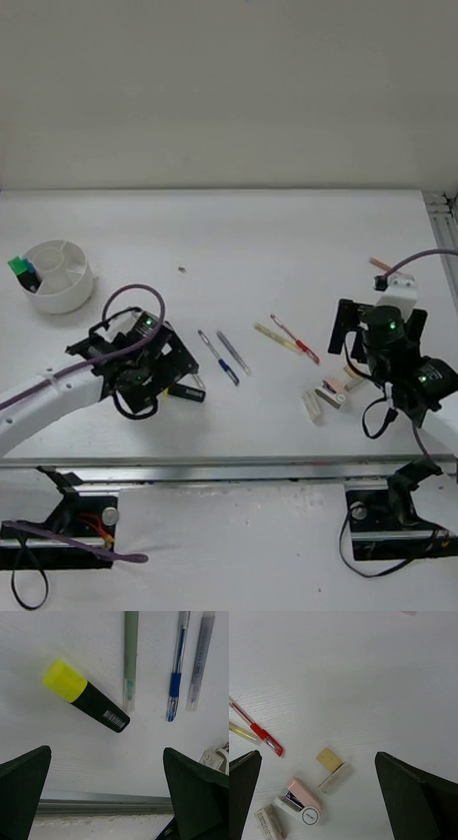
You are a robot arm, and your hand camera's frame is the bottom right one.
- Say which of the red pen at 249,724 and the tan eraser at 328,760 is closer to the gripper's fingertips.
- the tan eraser
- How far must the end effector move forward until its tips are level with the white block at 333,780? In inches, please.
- 1.5 inches
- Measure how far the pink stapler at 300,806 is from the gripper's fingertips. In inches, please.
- 5.5 inches
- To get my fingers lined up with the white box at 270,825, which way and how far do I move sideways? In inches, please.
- 2.3 inches to the left
